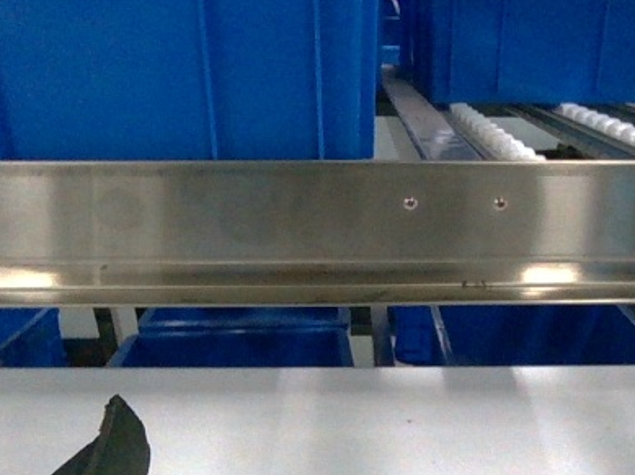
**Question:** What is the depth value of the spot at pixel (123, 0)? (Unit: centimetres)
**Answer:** 40.1

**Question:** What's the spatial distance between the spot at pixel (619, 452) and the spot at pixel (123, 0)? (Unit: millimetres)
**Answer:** 426

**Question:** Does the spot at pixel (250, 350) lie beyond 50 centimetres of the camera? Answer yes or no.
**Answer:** yes

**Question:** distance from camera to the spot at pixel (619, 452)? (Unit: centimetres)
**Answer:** 42.9

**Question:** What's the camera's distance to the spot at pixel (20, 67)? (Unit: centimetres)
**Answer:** 42.0

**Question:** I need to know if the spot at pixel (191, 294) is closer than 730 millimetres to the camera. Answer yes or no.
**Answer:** yes

